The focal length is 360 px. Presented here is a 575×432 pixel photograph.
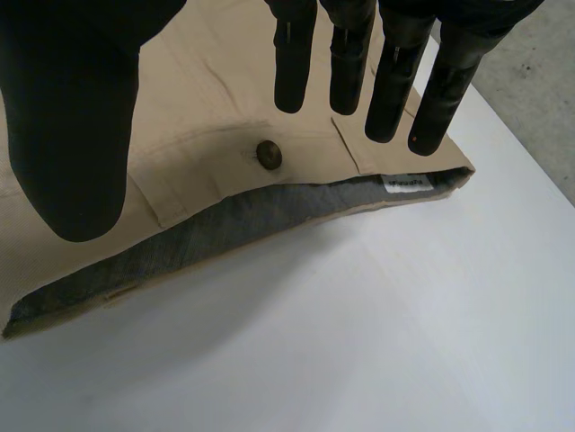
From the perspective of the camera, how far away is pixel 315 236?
0.727ft

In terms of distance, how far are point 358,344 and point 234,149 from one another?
129 mm

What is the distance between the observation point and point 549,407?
0.270 m

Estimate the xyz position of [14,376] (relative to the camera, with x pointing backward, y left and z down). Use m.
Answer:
(-0.116, 0.089, 0.054)

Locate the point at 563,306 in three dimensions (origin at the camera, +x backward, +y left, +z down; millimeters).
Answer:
(-371, -296, 99)

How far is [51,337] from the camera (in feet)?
0.411

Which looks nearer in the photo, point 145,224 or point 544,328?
point 145,224

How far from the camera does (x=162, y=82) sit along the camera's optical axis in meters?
0.201

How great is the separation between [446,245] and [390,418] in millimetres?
164

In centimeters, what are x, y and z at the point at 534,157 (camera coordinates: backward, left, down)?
(-61.9, -44.1, -9.7)

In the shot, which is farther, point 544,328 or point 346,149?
point 544,328

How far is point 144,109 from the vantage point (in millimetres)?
183

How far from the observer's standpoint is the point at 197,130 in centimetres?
19.1

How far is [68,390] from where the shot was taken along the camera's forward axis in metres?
0.120

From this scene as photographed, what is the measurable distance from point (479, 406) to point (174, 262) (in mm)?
216

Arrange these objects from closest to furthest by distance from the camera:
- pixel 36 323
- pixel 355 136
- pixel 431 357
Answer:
pixel 36 323 < pixel 431 357 < pixel 355 136

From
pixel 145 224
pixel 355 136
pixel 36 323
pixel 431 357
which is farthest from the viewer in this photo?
pixel 355 136

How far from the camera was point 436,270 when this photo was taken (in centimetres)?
27.6

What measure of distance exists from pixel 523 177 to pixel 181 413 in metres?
0.560

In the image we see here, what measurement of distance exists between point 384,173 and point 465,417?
17.3 centimetres

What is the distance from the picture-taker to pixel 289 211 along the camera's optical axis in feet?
0.698

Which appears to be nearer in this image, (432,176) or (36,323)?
(36,323)

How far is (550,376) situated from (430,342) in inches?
5.79
